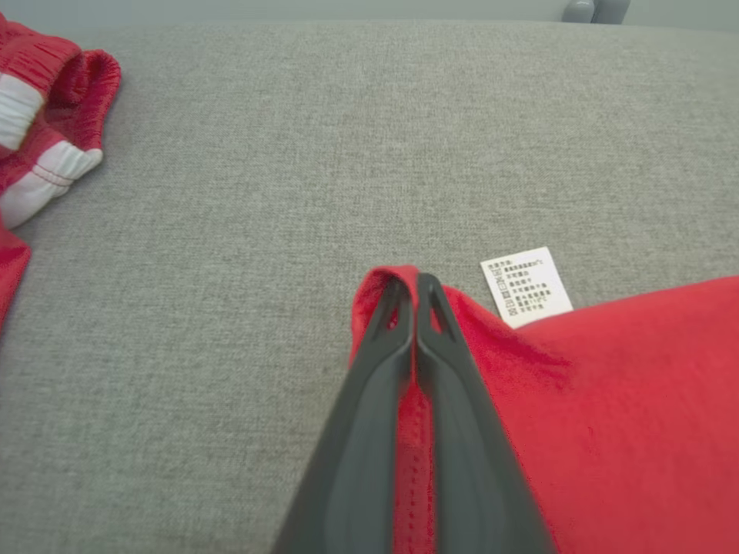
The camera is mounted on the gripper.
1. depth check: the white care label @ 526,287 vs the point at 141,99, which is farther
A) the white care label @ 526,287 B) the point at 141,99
B)
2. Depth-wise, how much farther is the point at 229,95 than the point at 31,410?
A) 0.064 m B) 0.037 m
A)
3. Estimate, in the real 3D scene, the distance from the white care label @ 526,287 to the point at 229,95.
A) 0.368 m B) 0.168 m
B)
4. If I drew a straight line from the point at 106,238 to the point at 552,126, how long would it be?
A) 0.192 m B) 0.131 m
A)
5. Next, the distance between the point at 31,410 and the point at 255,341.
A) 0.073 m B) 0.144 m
A)
